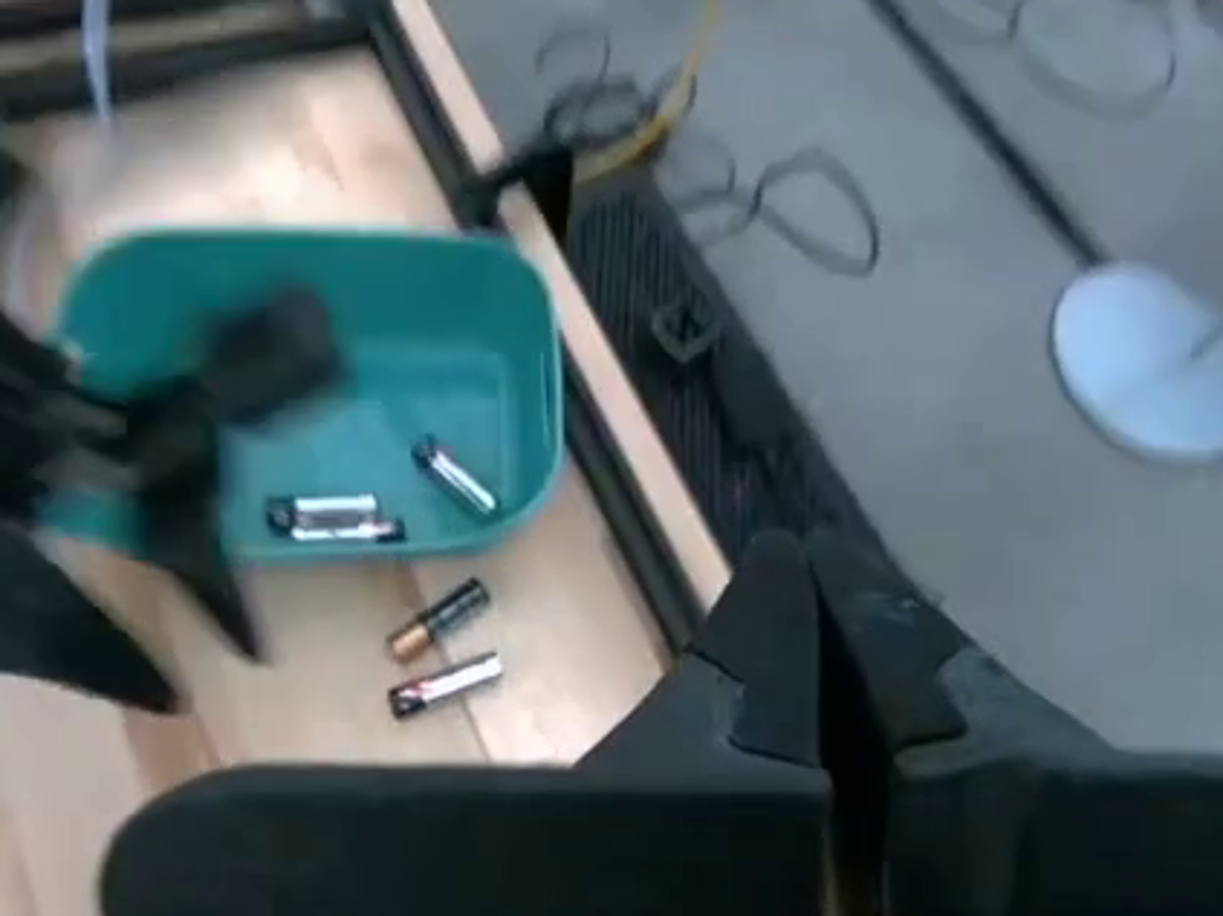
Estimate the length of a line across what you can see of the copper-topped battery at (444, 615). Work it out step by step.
True span ≈ 4.8 cm
Edges: (394, 652), (483, 588)
Apparent span = √((483 − 394)² + (652 − 588)²) = 110 px
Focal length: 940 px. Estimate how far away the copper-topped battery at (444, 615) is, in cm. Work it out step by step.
Distance = focal length × true span / apparent span = 940 × 4.8 / 110 = 41.0 cm
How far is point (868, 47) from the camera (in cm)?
201.2
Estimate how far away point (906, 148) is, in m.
1.889
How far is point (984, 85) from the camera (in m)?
2.029
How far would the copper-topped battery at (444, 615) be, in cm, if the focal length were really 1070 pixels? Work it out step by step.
Distance = focal length × true span / apparent span = 1070 × 4.8 / 110 = 46.7 cm
